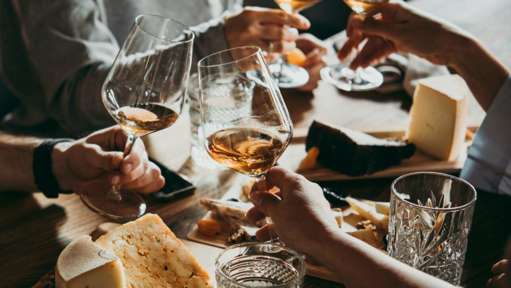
Grasp planning: width of the stemmed glass in background near column 143, row 99 in mm? Format: JSON
Answer:
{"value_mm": 84}
Is the crumbly cheese block near column 440, row 116 small enough across to fit a 120 mm opening? Format: JSON
Answer:
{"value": true}
Give me the longest visible dimension of the stemmed glass in background near column 143, row 99. [mm] Format: JSON
Answer:
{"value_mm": 212}
